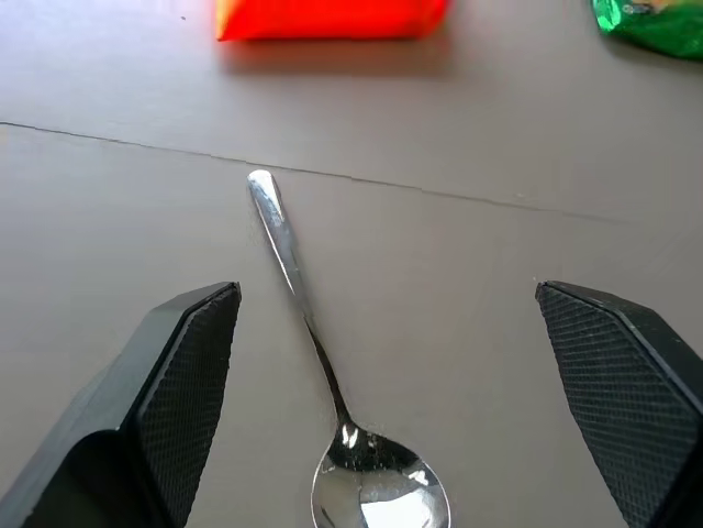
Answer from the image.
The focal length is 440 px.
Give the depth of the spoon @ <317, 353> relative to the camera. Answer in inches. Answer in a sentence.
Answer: The camera is 6.5 inches from the spoon @ <317, 353>.
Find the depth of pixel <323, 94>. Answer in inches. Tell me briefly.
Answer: 9.9 inches.
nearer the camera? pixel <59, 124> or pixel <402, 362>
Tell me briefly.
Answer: pixel <402, 362>
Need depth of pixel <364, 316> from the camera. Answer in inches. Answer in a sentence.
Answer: That's 7.0 inches.
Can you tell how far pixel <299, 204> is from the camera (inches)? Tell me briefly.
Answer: 8.0 inches or so.
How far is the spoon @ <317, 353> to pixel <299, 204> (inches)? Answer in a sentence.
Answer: My estimate is 2.9 inches.
